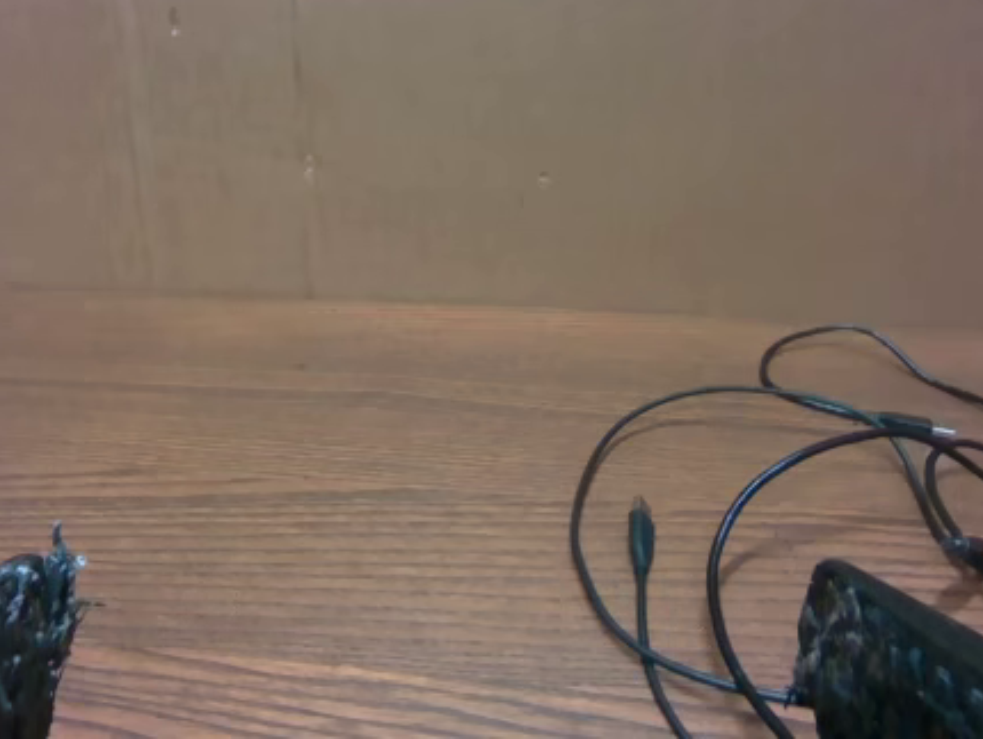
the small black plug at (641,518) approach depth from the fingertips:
9 inches
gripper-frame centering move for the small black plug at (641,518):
Right by 4 inches, down by 7 inches
